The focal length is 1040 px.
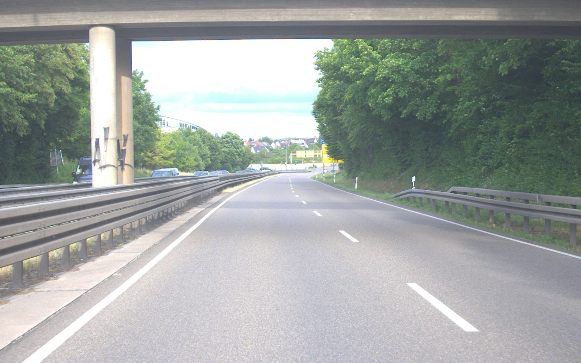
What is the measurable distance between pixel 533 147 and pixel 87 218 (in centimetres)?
3094

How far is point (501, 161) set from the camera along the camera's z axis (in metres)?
48.8

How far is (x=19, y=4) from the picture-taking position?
2331cm

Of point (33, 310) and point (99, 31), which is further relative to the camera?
point (99, 31)

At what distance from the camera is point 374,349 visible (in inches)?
343

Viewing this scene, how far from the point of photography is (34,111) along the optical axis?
205 feet

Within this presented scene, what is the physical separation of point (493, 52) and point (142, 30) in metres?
18.2

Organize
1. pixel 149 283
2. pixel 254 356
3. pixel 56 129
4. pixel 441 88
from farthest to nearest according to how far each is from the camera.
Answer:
pixel 56 129, pixel 441 88, pixel 149 283, pixel 254 356

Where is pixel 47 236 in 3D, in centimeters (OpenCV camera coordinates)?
(-296, 71, 1272)

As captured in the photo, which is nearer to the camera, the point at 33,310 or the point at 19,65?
the point at 33,310

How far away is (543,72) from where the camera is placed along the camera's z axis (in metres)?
40.7

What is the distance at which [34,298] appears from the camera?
11975 millimetres

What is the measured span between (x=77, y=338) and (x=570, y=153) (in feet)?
102

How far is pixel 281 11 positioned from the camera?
2335cm

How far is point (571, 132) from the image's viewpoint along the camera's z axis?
37.1 m

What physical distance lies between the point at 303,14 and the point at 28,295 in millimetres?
12673

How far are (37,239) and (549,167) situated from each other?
2928 centimetres

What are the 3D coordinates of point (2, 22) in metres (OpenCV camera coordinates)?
(-6.57, -3.56, 23.86)

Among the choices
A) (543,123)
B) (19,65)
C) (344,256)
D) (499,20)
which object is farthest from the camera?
(19,65)

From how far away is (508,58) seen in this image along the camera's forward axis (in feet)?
123

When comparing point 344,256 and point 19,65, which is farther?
point 19,65

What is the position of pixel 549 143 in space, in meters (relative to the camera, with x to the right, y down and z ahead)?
(9.98, -1.30, 39.58)

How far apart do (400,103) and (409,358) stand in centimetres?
5891
